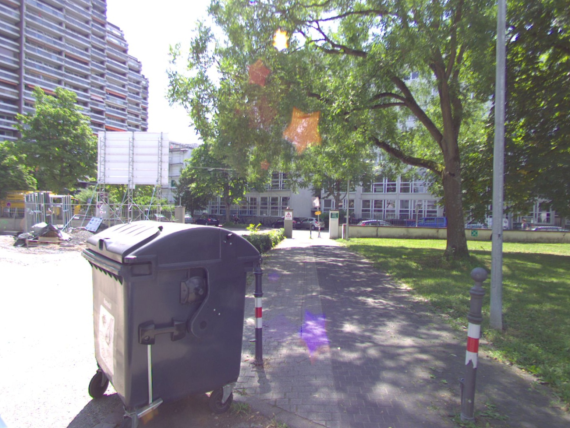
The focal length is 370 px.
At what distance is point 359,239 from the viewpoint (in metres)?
21.7

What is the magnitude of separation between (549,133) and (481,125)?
4.40m

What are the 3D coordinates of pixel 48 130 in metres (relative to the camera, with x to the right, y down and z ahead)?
(-18.89, -6.49, 28.36)

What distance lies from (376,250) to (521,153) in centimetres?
618

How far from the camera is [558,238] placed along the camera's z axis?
78.4 feet

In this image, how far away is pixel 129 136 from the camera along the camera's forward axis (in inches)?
967

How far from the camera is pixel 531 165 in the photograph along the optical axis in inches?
595

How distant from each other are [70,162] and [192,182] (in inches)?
738

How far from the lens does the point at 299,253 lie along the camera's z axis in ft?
42.8

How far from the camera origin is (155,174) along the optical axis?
24546 mm

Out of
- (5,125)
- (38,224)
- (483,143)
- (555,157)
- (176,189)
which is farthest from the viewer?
(5,125)

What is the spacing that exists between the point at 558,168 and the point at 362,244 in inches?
309

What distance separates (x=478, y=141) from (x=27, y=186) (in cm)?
5453

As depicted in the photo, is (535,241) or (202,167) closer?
(535,241)

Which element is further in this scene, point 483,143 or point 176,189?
point 176,189

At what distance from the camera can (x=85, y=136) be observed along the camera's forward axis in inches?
1197

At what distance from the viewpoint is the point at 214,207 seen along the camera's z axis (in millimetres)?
59552

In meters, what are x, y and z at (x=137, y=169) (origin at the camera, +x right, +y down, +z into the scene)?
(-10.10, -2.92, 24.54)

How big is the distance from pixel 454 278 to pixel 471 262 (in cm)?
244

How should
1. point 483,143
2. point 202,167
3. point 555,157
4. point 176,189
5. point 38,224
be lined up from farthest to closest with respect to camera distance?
point 176,189 > point 202,167 > point 38,224 > point 483,143 > point 555,157

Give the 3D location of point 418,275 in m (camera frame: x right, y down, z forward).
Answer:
(2.96, 1.33, 8.31)

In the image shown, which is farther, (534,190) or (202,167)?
(202,167)

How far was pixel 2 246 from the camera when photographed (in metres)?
15.7
